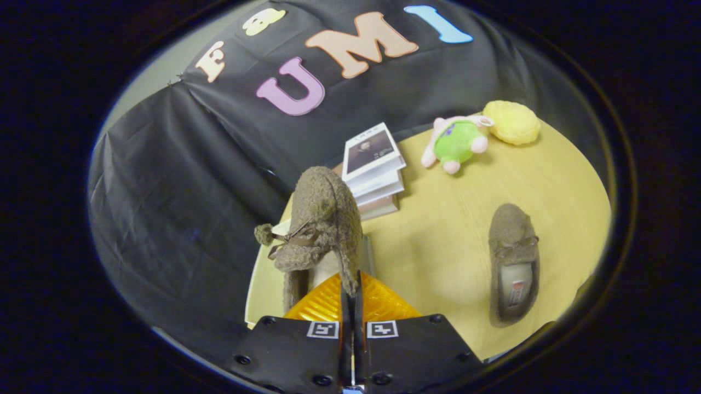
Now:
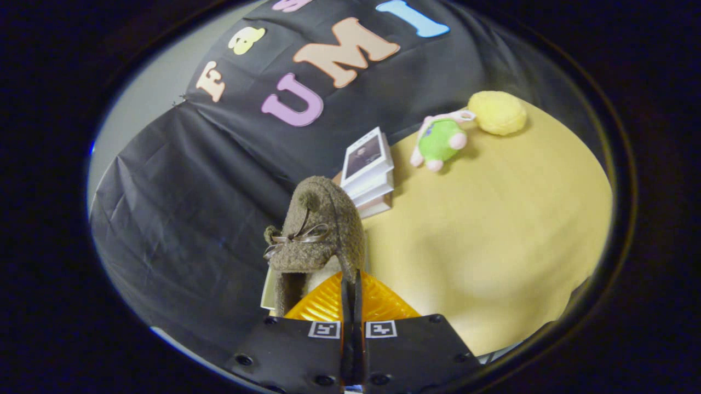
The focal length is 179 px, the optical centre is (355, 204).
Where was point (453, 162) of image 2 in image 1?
[466, 166]
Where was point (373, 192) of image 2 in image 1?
[381, 190]
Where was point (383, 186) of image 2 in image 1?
[393, 185]
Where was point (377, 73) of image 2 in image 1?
[389, 68]
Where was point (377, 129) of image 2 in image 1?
[382, 124]
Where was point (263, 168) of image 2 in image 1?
[247, 157]
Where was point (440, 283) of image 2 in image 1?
[462, 294]
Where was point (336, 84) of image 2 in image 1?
[344, 74]
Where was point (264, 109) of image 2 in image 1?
[259, 93]
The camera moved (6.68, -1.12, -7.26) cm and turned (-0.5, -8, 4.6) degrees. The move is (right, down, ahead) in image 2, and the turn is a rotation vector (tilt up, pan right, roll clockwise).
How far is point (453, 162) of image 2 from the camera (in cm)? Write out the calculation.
In image 1: (466, 166)
Lens distortion: too large to triangulate
Depth by eye ≈ 42.6 cm
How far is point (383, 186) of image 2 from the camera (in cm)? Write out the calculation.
In image 1: (393, 185)
Lens distortion: small
Without the rotation = (393, 185) rotated by (0.5, 8, -4.6) degrees = (418, 178)
Shift in x = 418 - 383 = 35 px
Pixels from centre = 418 - 355 = 63 px
Depth = (focal length * move right - pixels from centre * move ahead) / shift = (179 * 6.68 - 63 * (-7.26)) / 35 = (1195.72 - (-457.38)) / 35 = 1653.1 / 35 = 47.2 cm
